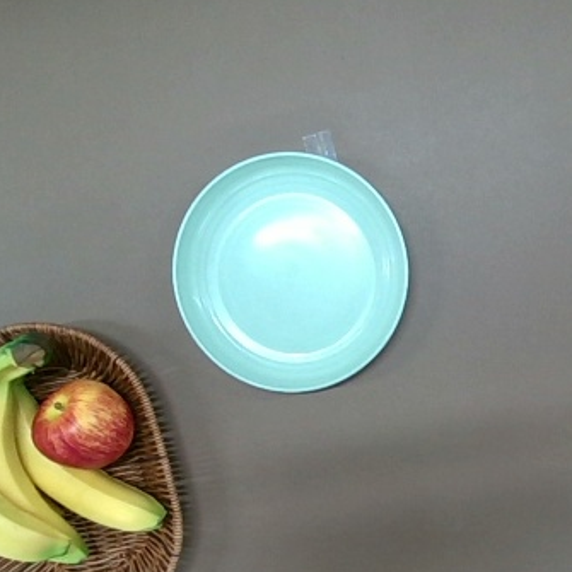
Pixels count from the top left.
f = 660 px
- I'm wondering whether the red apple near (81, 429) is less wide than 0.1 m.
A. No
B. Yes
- B
